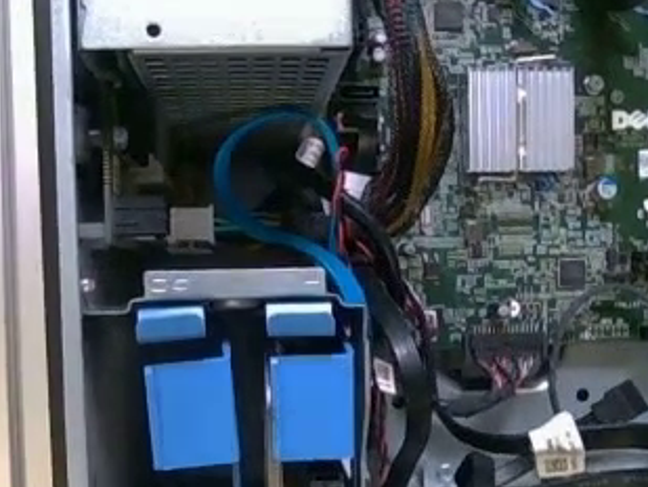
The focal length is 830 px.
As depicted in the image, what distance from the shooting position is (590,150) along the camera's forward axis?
0.352 metres

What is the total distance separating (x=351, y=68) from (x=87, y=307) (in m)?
0.174

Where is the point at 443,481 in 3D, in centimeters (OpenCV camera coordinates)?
(5.1, 10.2, 34.7)

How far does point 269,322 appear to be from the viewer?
20.0 centimetres

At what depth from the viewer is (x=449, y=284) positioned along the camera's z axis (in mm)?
344

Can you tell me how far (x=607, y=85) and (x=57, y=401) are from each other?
26.5 cm

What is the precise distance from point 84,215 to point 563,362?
22.9cm

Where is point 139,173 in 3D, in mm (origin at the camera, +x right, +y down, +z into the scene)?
(-51, -19, 232)

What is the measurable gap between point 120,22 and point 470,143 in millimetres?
184

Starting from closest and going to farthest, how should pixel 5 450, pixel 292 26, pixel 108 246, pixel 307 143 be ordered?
pixel 292 26, pixel 108 246, pixel 307 143, pixel 5 450

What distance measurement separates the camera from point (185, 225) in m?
0.250

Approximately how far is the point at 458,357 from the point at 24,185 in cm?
19.6

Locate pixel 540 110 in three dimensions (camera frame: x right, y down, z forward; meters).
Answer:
(0.087, -0.053, 0.344)

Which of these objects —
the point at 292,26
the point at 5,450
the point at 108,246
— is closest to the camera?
the point at 292,26

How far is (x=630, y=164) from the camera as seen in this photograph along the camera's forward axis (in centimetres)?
35.4

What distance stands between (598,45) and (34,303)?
25.8cm

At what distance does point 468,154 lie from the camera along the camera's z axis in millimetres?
342

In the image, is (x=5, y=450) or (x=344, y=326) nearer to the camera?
(x=344, y=326)

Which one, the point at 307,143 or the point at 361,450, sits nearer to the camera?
the point at 361,450

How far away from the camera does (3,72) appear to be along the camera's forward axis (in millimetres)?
351

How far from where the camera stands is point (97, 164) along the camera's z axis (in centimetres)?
21.4

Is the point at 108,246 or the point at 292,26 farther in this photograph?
the point at 108,246

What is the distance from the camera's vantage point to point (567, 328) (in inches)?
13.73
